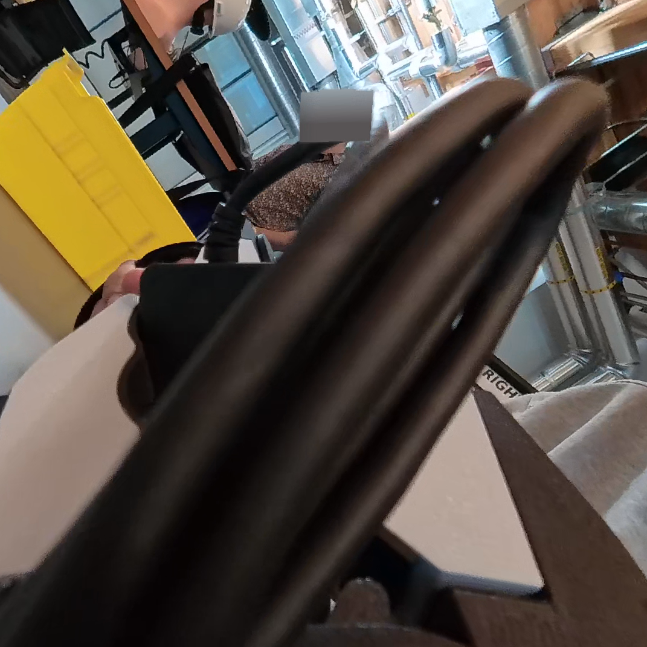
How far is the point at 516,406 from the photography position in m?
0.433

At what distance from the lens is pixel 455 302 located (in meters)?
0.058

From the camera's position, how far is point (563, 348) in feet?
12.076

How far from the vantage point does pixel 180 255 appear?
31.0 cm

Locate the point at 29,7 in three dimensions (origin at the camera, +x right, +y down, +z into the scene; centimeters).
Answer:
(-179.2, -191.9, 274.0)

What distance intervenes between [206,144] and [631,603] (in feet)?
6.010

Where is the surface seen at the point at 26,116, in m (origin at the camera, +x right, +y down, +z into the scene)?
(-0.221, -0.153, 0.332)

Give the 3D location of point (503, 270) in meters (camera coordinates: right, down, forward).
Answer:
(0.020, -0.006, 0.062)

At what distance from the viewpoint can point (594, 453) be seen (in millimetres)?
344

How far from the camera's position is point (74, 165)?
1.168 ft

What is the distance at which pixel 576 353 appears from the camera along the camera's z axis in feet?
11.600

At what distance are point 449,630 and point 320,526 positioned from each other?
0.99 inches

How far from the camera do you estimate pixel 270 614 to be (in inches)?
1.85

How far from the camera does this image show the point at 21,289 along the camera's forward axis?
10.71 inches
